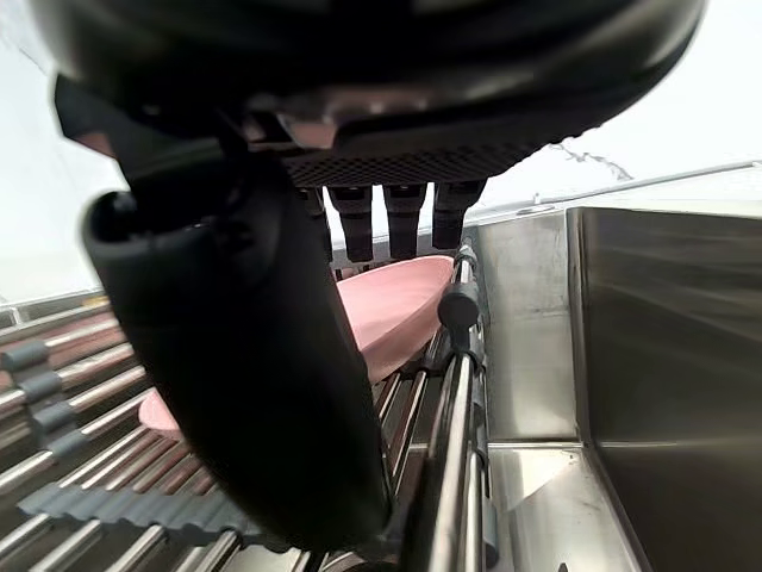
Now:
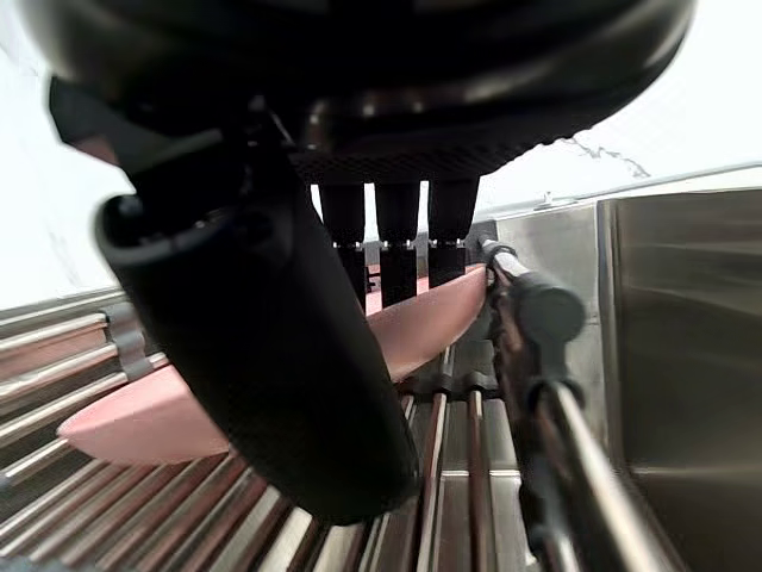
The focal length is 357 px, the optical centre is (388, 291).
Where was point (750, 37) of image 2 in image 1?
[729, 46]
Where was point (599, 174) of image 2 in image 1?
[583, 177]
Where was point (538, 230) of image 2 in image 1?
[515, 234]
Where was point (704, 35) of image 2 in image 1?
hidden
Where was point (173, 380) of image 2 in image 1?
hidden
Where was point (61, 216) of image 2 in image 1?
hidden
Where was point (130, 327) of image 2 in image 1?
hidden
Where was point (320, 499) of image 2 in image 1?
on the gripper
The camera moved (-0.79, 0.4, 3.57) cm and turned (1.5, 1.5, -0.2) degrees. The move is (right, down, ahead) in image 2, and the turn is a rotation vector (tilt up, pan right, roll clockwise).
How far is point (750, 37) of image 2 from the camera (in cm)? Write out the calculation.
Same point in image 1: (729, 46)
Lens distortion: too large to triangulate
Depth ≈ 29.3 cm
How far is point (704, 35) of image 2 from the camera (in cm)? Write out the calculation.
Same point in image 1: hidden, so can't triangulate
Depth ≈ 30.1 cm
